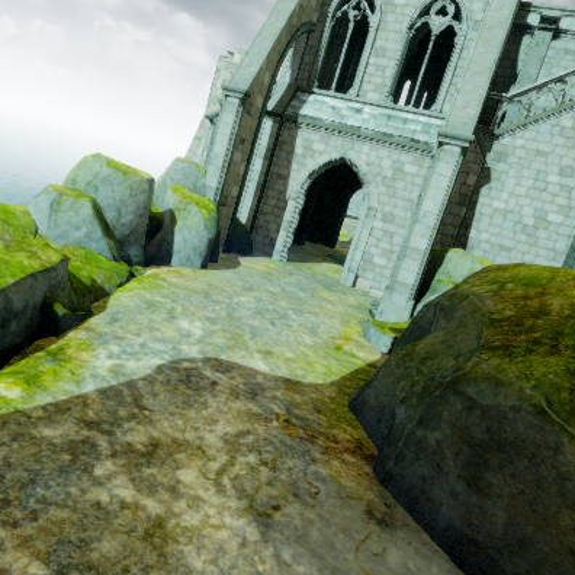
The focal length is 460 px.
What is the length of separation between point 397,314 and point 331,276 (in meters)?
6.42

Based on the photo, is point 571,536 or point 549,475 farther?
point 549,475

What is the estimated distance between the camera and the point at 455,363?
21.9ft

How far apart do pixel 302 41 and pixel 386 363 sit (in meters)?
15.7

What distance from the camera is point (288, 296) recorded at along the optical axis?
555 inches

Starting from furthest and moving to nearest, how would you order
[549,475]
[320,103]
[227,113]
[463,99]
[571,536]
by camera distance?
[320,103]
[227,113]
[463,99]
[549,475]
[571,536]

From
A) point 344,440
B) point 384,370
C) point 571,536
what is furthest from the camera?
point 384,370

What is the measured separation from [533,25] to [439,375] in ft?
62.0

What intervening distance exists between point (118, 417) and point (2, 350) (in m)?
2.41

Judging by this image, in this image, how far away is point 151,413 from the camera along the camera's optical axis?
19.6 feet

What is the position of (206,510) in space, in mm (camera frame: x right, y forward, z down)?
(-824, 4735, 2196)

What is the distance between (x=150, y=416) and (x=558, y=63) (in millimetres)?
21329

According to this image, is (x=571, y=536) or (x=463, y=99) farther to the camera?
(x=463, y=99)

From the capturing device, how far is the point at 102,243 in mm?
10896

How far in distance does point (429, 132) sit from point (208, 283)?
410 inches

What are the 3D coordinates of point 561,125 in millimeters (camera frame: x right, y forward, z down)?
(9706, 17570, -5881)

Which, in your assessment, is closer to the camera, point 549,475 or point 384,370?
point 549,475

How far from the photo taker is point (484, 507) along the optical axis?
5.39m

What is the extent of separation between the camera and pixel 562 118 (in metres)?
17.5

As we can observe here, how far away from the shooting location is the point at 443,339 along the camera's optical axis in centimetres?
757

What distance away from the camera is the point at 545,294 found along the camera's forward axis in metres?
7.57

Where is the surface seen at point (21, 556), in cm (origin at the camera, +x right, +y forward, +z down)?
(-208, 356, 208)

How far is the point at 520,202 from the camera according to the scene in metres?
18.3
